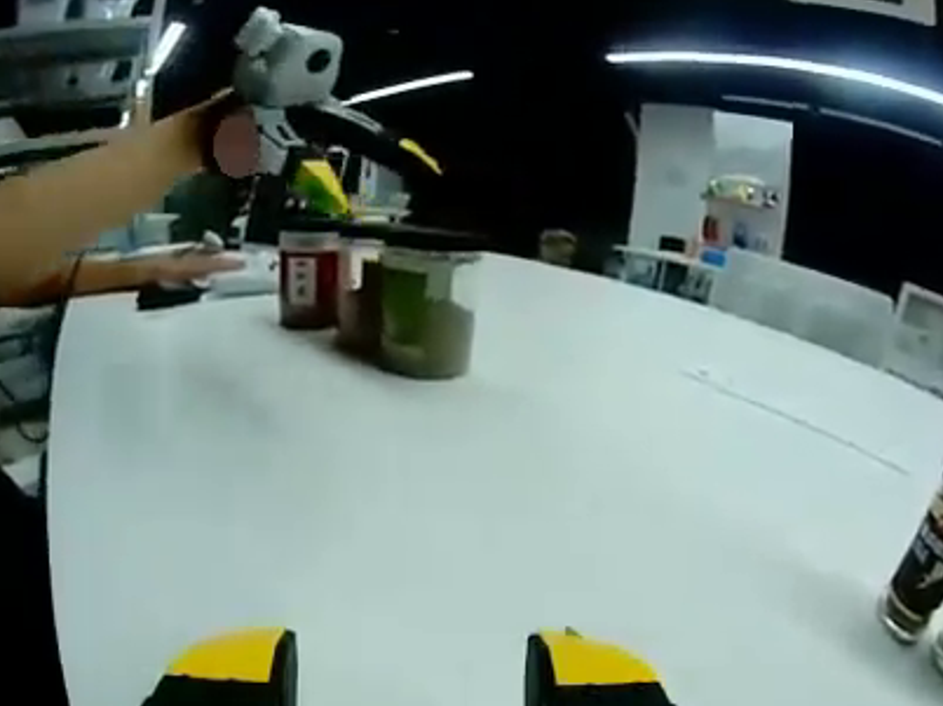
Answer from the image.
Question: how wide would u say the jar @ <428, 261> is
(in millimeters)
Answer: 76 mm

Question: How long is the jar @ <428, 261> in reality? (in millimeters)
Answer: 120 mm

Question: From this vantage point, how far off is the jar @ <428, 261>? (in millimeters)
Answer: 382 mm

